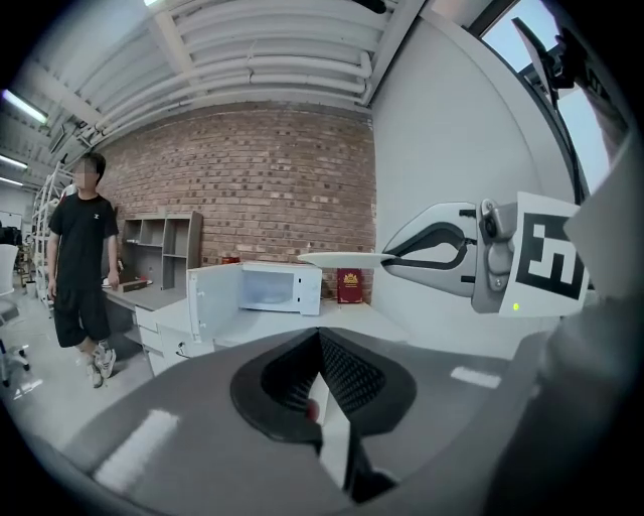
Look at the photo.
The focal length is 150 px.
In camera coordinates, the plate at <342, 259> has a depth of 6.4 in.
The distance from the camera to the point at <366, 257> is 6.4 in.
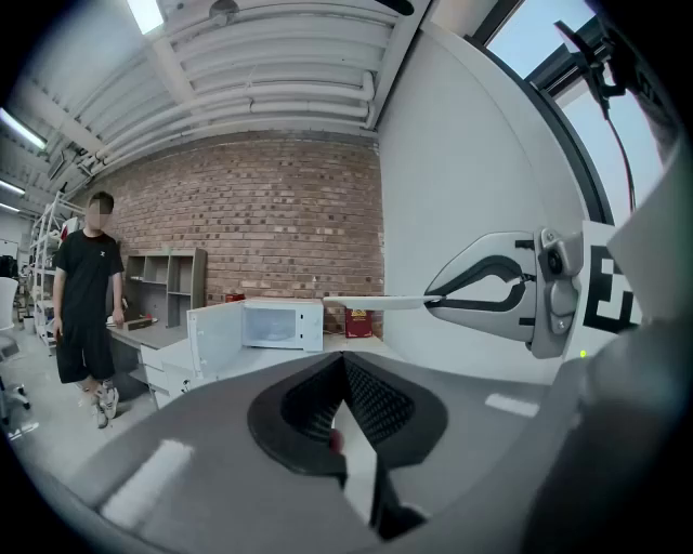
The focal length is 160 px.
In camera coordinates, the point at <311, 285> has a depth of 44.9 in.
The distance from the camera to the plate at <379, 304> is 5.9 in.
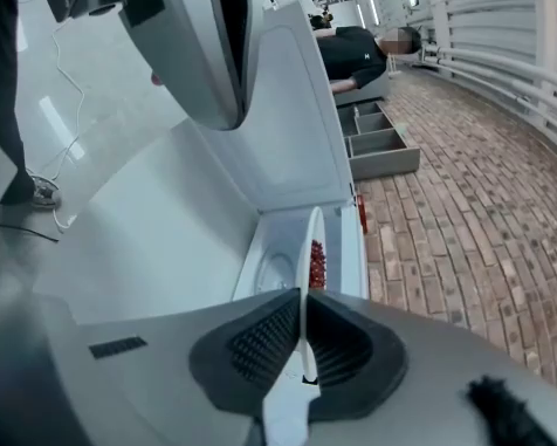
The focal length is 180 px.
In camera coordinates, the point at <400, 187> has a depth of 26.8 in.
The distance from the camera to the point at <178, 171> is 10.8 in.
